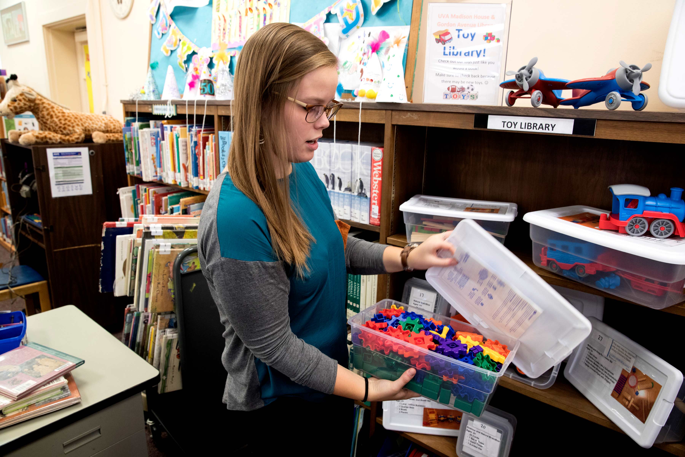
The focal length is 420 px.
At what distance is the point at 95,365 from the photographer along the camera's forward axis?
4.54ft

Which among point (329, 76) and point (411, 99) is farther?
point (411, 99)

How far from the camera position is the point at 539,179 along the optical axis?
1401 millimetres

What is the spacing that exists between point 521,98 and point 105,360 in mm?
1619

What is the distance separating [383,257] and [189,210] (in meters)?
1.57

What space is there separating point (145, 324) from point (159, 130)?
1.18 metres

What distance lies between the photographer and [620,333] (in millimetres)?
1126

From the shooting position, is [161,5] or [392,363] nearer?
[392,363]

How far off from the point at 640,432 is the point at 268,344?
913 millimetres

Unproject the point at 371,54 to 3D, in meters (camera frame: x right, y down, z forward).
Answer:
(0.12, -0.69, 1.66)

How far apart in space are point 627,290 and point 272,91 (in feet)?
3.13

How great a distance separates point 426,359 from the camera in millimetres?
1002

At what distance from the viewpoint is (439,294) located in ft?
4.98

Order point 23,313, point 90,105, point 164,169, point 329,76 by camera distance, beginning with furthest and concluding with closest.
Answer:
point 90,105 → point 164,169 → point 23,313 → point 329,76

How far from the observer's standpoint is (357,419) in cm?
177

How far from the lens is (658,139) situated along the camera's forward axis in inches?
35.8

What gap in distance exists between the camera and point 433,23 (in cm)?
129

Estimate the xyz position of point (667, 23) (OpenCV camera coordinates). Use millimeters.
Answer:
(883, -558, 1137)

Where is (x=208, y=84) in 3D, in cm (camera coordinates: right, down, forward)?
(-73, -79, 229)

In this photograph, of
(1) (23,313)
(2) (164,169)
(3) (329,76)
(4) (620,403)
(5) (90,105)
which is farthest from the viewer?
(5) (90,105)

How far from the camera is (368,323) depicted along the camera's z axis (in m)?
1.11

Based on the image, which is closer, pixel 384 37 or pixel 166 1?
pixel 384 37

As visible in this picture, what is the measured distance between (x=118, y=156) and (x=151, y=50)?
81 cm
